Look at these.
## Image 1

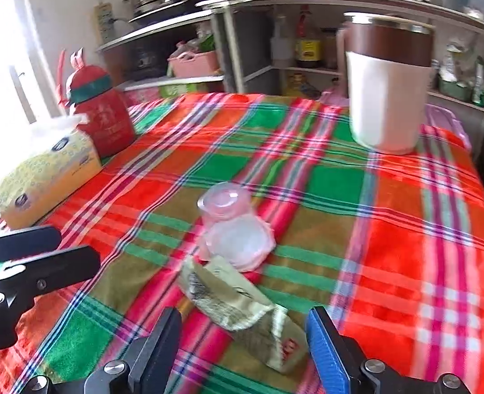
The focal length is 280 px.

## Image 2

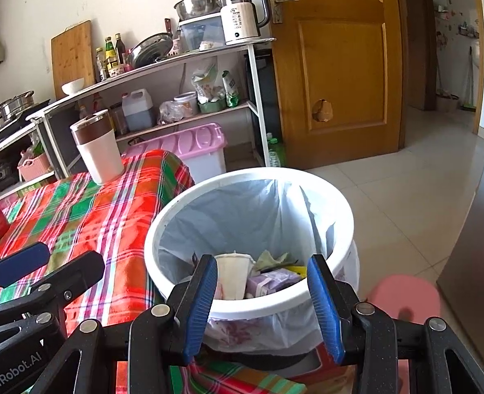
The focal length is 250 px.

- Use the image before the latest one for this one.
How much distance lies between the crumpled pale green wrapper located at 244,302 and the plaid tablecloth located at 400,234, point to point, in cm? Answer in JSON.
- {"result_cm": 11.4}
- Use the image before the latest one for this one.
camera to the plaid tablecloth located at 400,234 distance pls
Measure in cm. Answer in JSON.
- {"result_cm": 16.2}
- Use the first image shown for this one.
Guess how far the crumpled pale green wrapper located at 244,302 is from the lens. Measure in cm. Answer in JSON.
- {"result_cm": 13.2}
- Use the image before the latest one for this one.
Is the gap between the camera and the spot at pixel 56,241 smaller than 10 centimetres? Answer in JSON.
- {"result": false}
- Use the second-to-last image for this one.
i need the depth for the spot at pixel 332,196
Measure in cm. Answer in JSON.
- {"result_cm": 20.2}
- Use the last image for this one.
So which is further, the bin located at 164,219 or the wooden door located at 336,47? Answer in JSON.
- {"result": "wooden door"}
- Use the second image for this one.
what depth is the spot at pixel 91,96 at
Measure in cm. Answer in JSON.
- {"result_cm": 113.5}
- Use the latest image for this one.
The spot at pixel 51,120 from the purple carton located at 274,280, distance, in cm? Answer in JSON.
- {"result_cm": 124.5}
